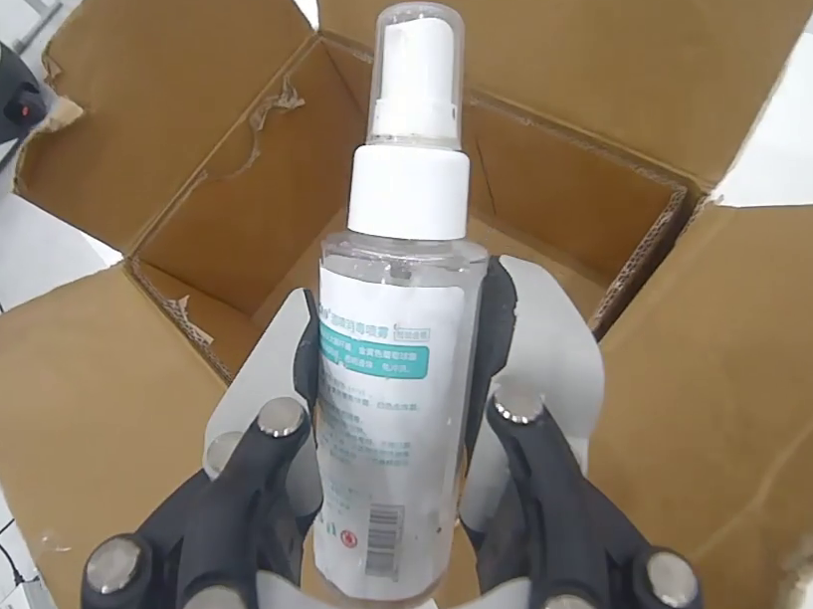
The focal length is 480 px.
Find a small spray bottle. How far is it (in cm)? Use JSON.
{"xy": [402, 277], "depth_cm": 9.2}
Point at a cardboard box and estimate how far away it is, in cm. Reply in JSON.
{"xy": [636, 3], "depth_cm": 20.1}
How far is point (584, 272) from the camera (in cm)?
38.8
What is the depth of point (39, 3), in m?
1.92
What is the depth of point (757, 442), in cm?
14.5
